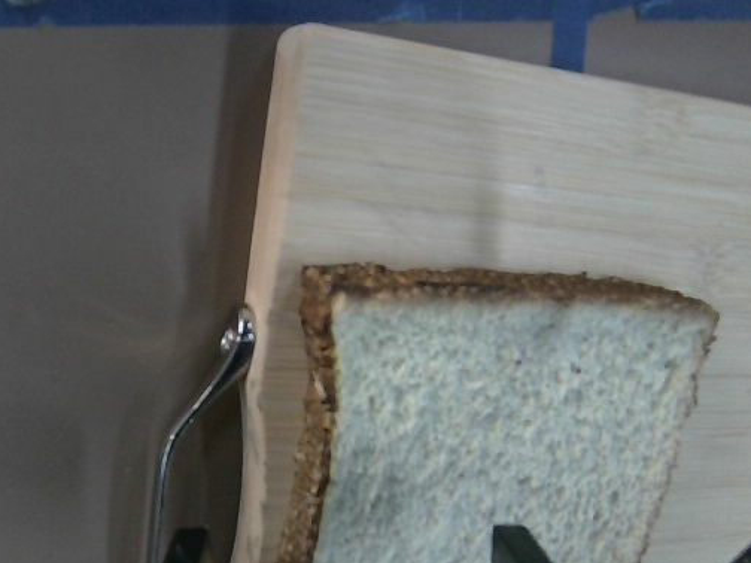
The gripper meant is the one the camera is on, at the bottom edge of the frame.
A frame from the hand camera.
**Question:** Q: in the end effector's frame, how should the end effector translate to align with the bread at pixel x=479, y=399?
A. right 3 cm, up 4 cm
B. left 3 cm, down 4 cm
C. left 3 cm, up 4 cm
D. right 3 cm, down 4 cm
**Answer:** A

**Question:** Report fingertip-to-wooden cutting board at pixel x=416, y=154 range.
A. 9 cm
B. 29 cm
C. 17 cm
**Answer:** A

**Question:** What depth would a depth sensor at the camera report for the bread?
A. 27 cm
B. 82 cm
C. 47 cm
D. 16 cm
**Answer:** D

